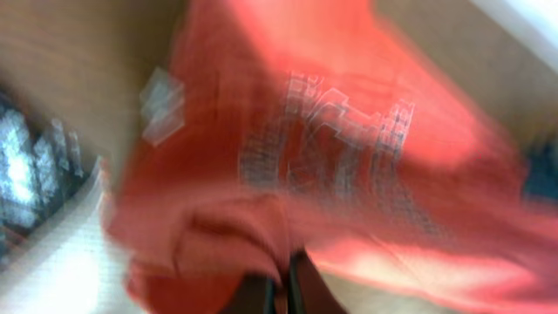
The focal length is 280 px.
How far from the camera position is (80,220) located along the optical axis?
23.8 cm

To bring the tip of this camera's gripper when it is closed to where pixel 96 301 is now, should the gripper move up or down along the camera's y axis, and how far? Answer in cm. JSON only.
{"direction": "down", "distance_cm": 9.4}

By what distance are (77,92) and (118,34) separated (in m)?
0.06

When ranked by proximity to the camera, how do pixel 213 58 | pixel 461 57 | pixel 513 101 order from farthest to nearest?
pixel 513 101 > pixel 461 57 > pixel 213 58

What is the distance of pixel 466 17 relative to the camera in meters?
0.49

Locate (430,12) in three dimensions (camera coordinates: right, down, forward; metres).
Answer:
(0.238, -0.231, 0.448)

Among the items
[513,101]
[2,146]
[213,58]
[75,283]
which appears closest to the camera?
[2,146]

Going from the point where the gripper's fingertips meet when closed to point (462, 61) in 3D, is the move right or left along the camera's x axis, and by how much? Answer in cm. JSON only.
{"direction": "right", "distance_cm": 32.0}

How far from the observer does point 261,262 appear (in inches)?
3.05

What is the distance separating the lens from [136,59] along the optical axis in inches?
10.12

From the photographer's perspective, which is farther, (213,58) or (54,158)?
(213,58)

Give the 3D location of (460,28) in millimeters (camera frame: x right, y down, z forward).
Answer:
(313, -225, 489)

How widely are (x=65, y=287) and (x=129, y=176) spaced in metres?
0.10

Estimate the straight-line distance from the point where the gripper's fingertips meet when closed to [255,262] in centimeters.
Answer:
1.8

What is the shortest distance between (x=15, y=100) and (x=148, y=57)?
10.6 centimetres

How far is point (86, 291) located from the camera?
0.24 meters

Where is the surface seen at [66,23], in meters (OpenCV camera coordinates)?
(-0.177, -0.110, 0.231)

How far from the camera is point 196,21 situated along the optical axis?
28.2cm

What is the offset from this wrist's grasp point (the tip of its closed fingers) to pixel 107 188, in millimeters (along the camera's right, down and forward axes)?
(-153, -6, 153)

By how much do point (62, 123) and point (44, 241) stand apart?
9.7cm

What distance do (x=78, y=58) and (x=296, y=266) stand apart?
0.863ft

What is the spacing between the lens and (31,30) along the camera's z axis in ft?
0.72

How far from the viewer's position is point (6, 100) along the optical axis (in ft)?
0.71

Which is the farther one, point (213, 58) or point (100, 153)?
point (213, 58)

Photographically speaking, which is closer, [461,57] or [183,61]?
[183,61]

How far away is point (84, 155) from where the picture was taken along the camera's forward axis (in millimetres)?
239

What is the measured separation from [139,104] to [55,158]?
0.08 metres
